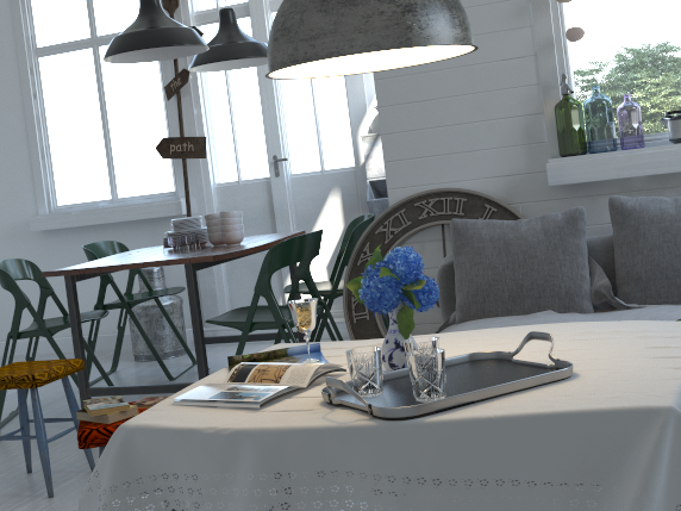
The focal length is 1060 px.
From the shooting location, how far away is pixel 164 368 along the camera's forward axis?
723 cm

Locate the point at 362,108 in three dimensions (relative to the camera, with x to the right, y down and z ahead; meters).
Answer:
(0.17, -1.13, 8.12)

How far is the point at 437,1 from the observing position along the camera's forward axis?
2.76 metres

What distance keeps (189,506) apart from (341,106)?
5.87 metres

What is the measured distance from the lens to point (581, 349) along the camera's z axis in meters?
3.05

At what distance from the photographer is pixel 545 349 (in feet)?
10.2

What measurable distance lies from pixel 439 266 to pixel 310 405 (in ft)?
8.33

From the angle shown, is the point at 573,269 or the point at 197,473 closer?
the point at 197,473

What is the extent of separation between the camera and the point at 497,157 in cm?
552

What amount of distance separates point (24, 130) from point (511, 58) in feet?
16.9

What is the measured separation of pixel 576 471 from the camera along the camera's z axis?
7.86 feet

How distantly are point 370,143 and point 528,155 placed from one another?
2.16 meters

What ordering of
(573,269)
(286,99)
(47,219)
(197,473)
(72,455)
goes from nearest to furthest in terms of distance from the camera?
(197,473), (573,269), (72,455), (286,99), (47,219)

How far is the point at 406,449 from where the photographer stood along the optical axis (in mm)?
2454

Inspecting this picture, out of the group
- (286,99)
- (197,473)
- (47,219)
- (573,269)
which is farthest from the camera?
(47,219)

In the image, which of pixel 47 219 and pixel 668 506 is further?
pixel 47 219

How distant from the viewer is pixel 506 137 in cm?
549

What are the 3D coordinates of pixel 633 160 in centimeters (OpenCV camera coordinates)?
(141, -46, 516)

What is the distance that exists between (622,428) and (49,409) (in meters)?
5.06

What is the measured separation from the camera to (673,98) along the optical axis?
208 inches

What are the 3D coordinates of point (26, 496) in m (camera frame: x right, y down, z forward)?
(-1.43, 1.09, 4.78)

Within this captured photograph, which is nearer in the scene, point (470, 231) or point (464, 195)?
point (470, 231)

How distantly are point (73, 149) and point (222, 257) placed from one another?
3.84 m
